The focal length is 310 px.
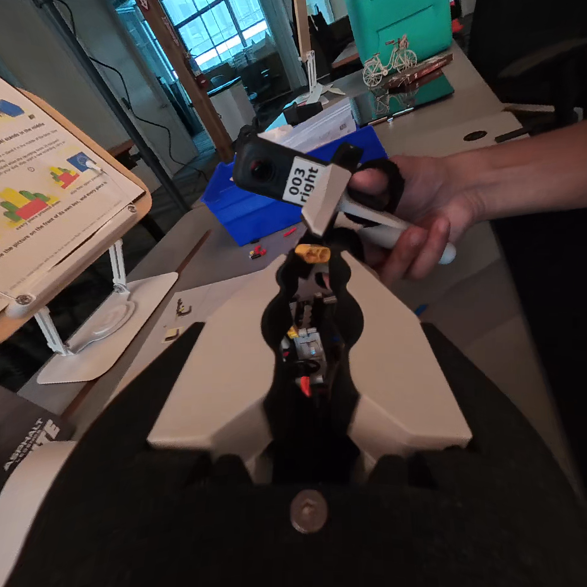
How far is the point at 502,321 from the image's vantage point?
244 mm

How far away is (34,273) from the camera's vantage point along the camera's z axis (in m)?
0.383

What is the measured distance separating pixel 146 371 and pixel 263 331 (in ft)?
0.105

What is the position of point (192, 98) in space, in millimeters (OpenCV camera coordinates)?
(-1260, -2485, 4069)

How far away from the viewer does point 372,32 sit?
41.52 inches

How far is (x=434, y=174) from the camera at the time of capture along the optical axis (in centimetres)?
23.8

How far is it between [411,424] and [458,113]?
0.734 metres

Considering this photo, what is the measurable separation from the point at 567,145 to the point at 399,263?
181 mm

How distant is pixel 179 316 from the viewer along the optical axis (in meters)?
0.466

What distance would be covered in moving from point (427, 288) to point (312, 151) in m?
0.276

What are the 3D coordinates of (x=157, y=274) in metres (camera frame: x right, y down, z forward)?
(-0.261, -0.037, 0.626)

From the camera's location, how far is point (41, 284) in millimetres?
371

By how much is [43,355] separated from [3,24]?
3.962 meters

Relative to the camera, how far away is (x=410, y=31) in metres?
1.037

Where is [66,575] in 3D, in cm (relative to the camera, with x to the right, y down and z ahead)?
(-3.2, 4.1, 4.7)

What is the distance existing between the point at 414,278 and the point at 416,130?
534mm

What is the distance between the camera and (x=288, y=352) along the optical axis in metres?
0.266

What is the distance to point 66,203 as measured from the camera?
0.440 m
